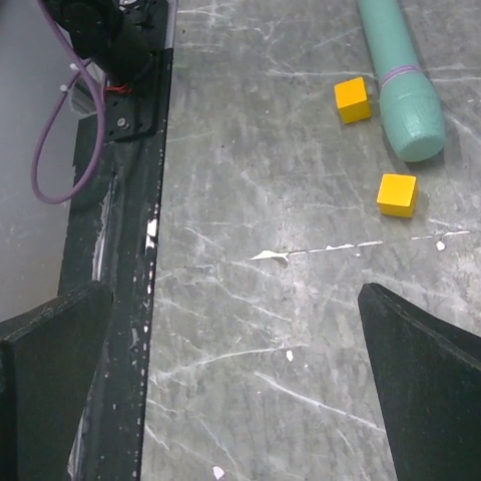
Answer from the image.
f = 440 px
I'm about to grab the yellow cubes. How wide is it?

2.6 centimetres

